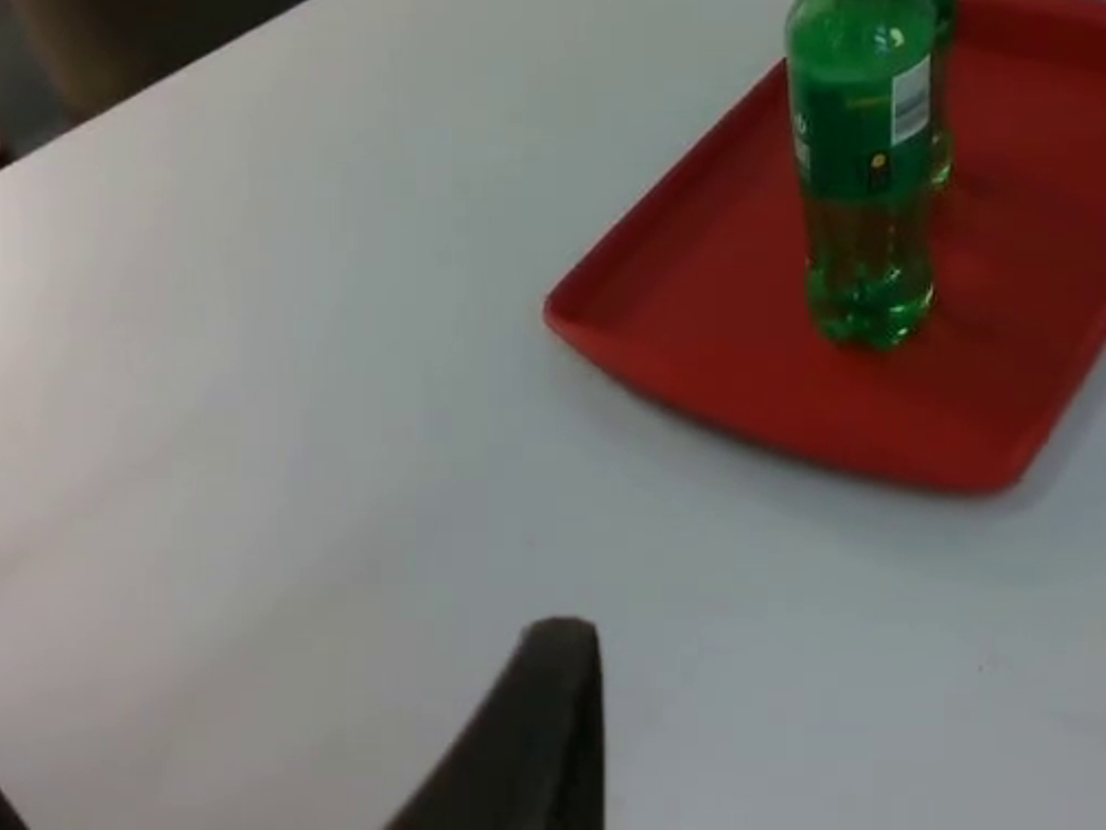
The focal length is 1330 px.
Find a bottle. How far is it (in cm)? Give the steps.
Position in the image: (861, 34)
Edge pixels: (791, 87), (929, 87)
Span in the image = 929 - 791 = 138 px
Physical span: about 5.7 cm
Depth = focal length * physical span / span in the image = 1330 * 5.7 / 138 = 54.9 cm
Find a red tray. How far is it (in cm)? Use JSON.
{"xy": [1093, 117], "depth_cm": 75.8}
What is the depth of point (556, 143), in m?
0.814
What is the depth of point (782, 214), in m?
0.733
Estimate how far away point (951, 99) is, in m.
0.789
